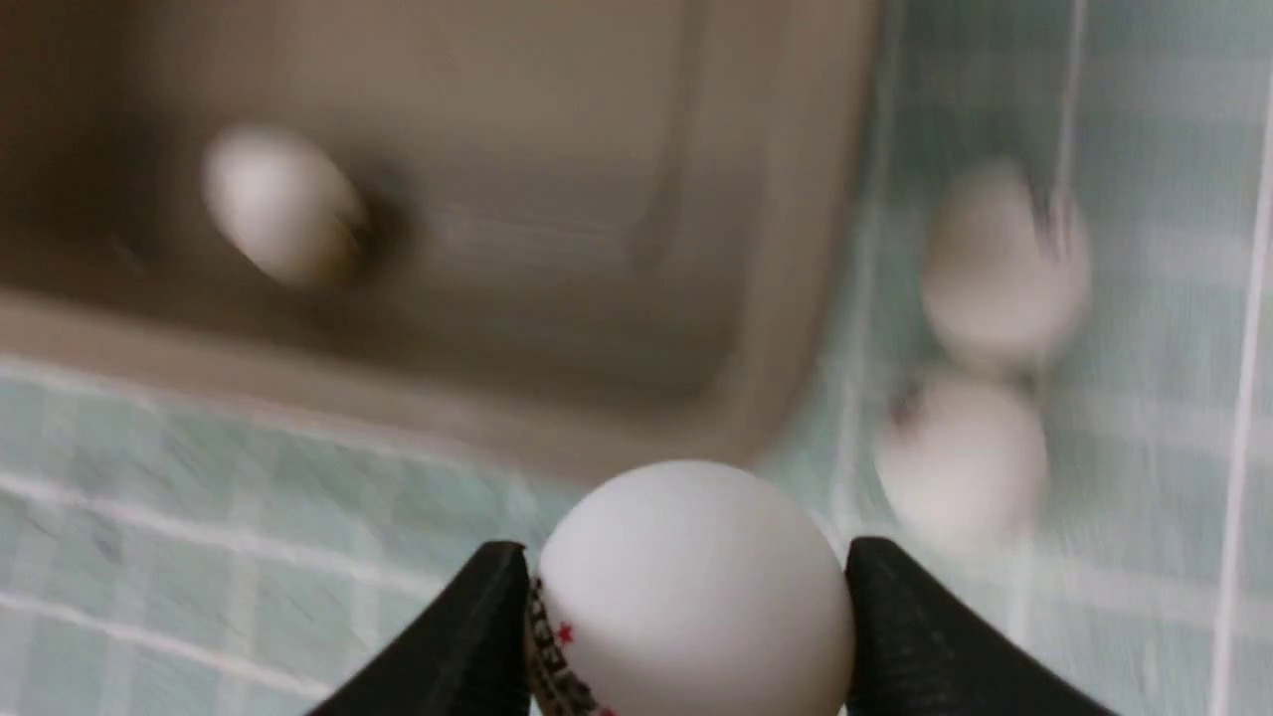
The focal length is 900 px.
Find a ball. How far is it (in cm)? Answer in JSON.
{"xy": [691, 610], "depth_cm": 9.0}
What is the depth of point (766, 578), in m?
0.094
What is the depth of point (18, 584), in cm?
31.3
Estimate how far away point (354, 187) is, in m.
0.274
